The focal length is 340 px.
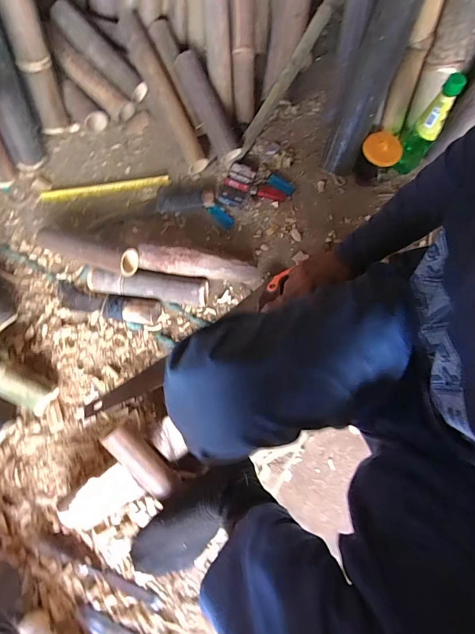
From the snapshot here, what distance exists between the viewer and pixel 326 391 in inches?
12.62

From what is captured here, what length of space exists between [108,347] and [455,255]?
61.8 centimetres

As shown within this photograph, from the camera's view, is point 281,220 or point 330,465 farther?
point 281,220

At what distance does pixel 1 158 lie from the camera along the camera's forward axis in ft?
2.427

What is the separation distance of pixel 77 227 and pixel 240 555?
69.3cm

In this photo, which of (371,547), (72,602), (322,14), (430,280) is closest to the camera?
(371,547)

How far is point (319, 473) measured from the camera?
644 millimetres

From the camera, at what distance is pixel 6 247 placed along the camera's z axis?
30.03 inches

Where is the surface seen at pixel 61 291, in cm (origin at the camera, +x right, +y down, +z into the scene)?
(-37.5, -5.3, 73.4)

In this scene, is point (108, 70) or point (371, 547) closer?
point (371, 547)

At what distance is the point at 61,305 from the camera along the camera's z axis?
72.1 cm

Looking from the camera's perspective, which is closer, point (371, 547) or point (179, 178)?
point (371, 547)

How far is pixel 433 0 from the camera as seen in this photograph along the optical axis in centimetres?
59.7

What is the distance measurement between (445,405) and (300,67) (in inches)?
30.04

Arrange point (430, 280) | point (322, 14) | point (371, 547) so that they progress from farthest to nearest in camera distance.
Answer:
point (322, 14) > point (430, 280) > point (371, 547)

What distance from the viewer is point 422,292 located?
381mm

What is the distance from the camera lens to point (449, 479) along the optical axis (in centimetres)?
36.0

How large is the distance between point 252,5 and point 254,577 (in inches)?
37.86

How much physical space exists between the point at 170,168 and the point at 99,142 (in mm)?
182

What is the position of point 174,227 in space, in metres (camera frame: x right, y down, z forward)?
(-0.141, -0.202, 0.776)

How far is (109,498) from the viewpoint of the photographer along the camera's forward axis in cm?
59.5

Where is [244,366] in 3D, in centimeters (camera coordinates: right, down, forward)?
(0.6, 4.2, 28.8)

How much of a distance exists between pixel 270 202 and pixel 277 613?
2.322ft
